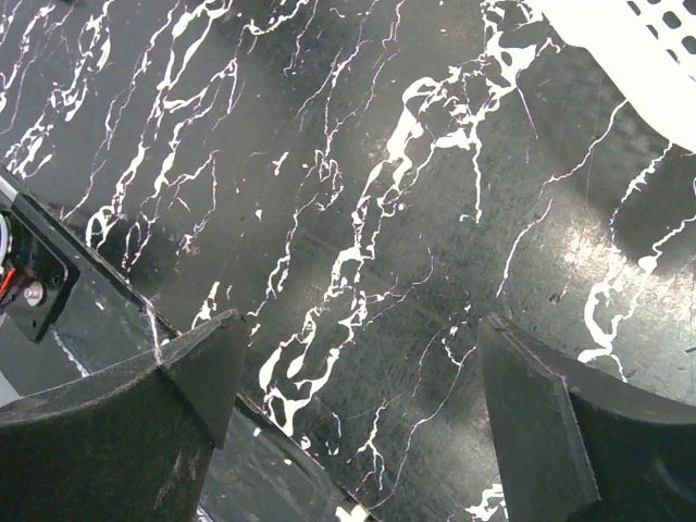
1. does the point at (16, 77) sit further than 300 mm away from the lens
Yes
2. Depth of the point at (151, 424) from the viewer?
Roughly 8.9 cm from the viewpoint.
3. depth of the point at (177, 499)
The depth is 10.0 cm.
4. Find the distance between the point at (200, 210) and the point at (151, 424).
Roughly 25.8 cm.
